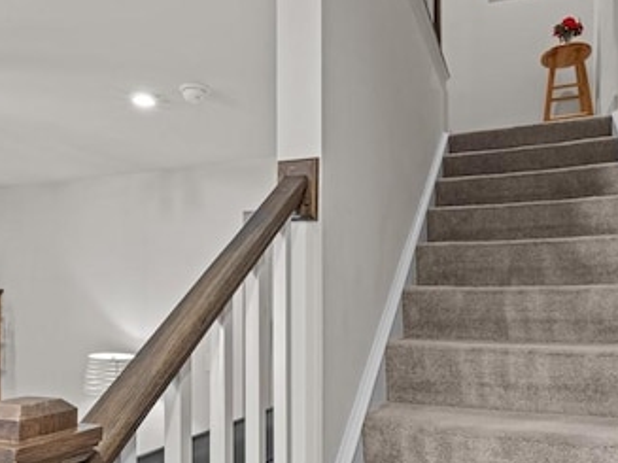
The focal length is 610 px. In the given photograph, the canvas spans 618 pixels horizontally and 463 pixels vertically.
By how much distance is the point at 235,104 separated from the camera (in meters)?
3.22

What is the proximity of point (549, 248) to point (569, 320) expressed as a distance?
37 cm

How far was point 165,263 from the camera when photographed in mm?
4658

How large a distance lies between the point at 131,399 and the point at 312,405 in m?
0.65

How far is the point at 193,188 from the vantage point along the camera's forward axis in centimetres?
463

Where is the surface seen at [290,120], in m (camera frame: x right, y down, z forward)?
(-0.04, -0.26, 1.49)

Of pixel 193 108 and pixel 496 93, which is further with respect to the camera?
pixel 496 93

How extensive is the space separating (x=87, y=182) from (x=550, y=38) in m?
3.74

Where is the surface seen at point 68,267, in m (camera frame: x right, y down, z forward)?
(-1.99, 0.31, 5.10)

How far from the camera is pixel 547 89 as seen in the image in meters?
4.18

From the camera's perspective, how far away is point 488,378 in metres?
1.79

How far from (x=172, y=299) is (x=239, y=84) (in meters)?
2.16

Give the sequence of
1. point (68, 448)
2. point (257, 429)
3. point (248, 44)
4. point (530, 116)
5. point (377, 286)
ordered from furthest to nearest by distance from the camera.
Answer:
1. point (530, 116)
2. point (248, 44)
3. point (377, 286)
4. point (257, 429)
5. point (68, 448)

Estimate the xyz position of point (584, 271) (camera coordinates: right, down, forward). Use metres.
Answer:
(1.00, 0.15, 2.18)

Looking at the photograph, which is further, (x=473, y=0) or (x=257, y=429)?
(x=473, y=0)

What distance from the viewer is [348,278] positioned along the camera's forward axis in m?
1.67

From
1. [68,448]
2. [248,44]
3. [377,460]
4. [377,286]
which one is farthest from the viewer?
[248,44]

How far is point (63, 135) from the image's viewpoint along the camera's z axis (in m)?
3.83

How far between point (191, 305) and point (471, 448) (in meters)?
0.92

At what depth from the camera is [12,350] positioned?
5.35 metres

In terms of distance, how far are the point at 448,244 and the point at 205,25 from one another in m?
1.24

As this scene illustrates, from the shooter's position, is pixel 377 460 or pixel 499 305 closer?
pixel 377 460

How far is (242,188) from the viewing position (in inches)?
175
